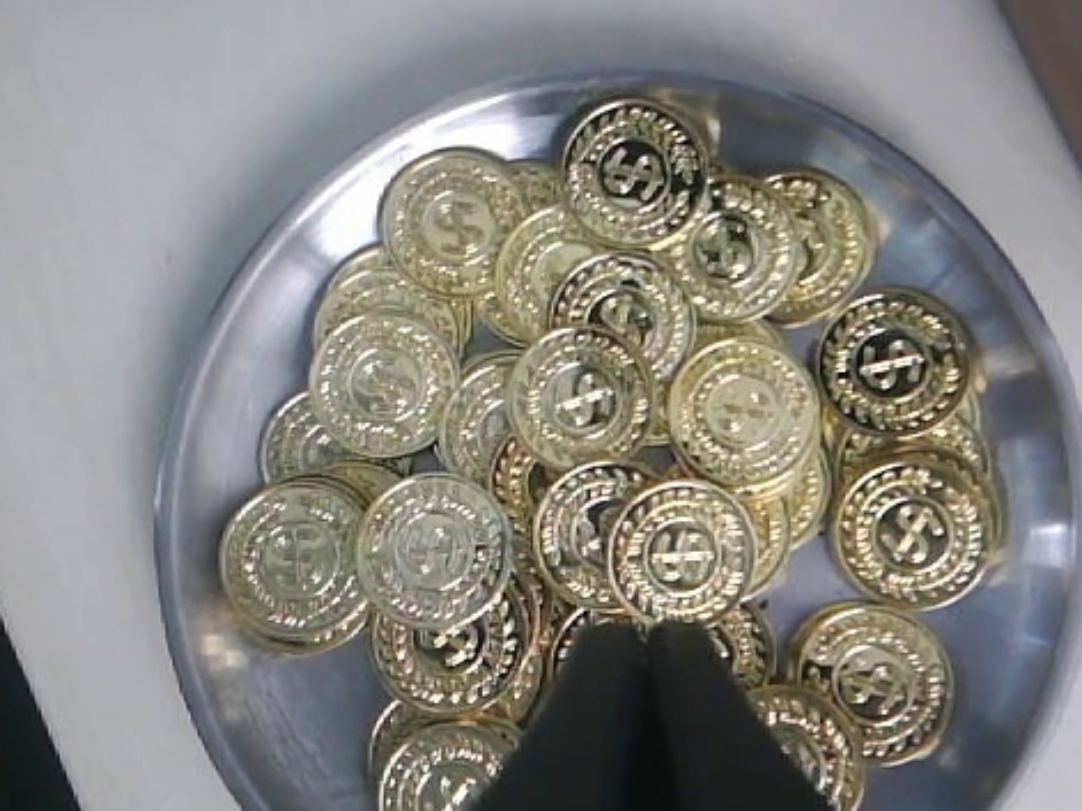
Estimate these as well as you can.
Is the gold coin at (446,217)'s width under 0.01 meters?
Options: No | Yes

No

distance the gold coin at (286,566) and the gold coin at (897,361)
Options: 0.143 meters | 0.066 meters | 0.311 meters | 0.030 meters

0.143 meters

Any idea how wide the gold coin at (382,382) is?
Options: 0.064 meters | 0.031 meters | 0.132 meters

0.031 meters

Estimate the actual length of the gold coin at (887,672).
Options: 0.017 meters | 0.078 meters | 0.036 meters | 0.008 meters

0.036 meters

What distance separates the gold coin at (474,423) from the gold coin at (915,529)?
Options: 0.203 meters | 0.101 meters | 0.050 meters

0.101 meters

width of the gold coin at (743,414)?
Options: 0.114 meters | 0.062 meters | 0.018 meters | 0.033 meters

0.033 meters

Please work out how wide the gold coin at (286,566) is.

0.029 meters

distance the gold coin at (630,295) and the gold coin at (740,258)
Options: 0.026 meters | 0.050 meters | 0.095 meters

0.026 meters

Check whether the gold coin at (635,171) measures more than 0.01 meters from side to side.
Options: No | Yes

Yes

